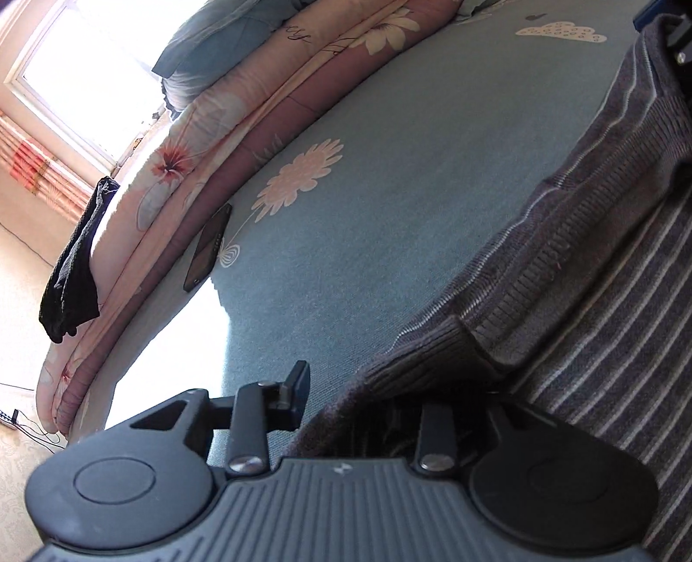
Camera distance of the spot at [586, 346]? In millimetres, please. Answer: Looks like 100 millimetres.
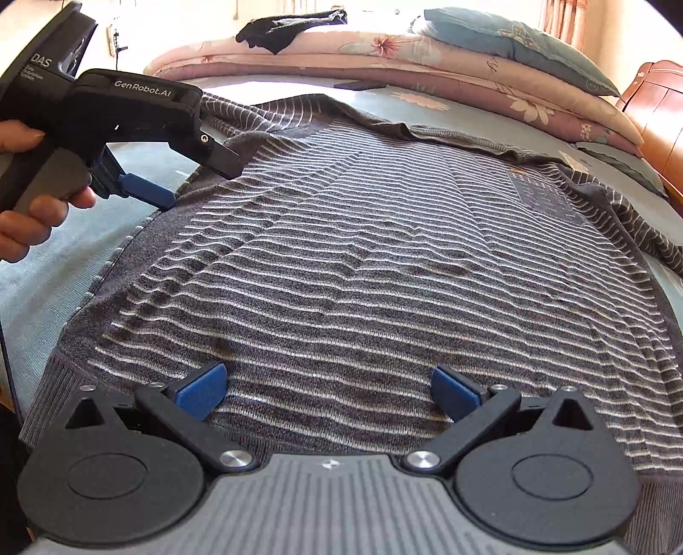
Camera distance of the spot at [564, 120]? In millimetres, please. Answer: Looks like 664 millimetres.
